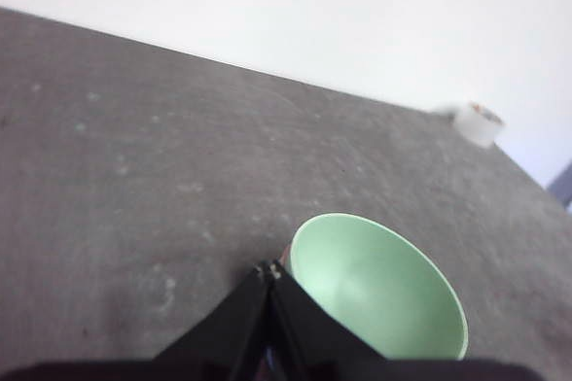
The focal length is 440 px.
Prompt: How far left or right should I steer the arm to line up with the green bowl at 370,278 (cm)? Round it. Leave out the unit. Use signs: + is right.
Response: +10

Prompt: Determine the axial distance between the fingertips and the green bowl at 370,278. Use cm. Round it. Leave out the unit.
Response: 24

